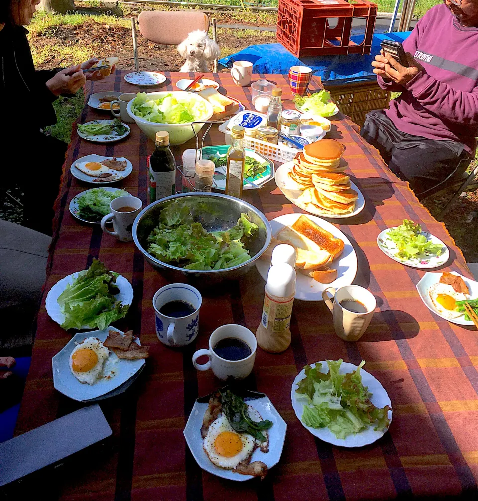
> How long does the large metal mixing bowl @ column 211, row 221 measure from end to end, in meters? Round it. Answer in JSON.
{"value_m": 0.3}
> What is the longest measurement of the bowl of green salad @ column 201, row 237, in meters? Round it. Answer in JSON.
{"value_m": 0.3}
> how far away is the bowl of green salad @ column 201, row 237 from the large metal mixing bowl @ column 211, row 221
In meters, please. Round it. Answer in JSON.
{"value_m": 0.1}
